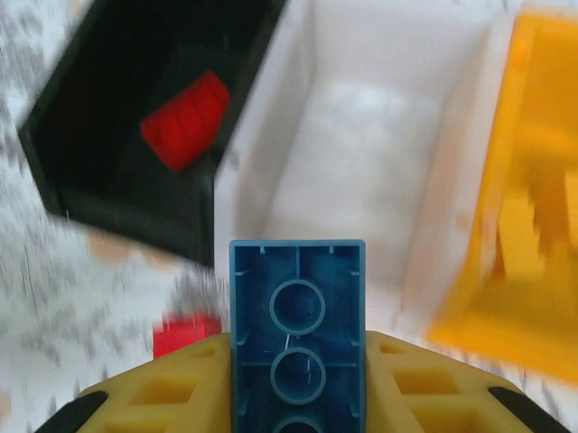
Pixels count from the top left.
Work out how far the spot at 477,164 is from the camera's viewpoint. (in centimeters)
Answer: 16.3 cm or so.
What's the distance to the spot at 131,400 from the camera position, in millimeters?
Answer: Close to 62 mm.
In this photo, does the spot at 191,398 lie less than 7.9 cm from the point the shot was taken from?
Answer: yes
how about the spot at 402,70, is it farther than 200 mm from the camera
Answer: yes
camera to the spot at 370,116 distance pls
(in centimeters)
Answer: The spot at 370,116 sits about 26.0 cm away.
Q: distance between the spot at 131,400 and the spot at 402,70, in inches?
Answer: Somewhere around 9.7 in.
